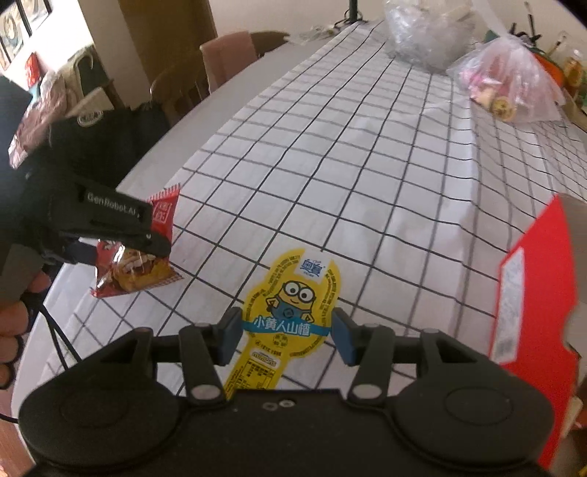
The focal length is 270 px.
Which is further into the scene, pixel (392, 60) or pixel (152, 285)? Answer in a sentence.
Pixel (392, 60) is deeper.
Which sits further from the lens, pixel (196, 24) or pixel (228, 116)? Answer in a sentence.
Pixel (196, 24) is the farther one.
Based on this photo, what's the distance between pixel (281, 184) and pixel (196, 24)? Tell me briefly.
Looks like 256.4 centimeters.
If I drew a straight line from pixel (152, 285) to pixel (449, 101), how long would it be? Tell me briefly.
Approximately 50.9 centimeters.
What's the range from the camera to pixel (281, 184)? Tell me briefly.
29.3 centimeters, roughly.
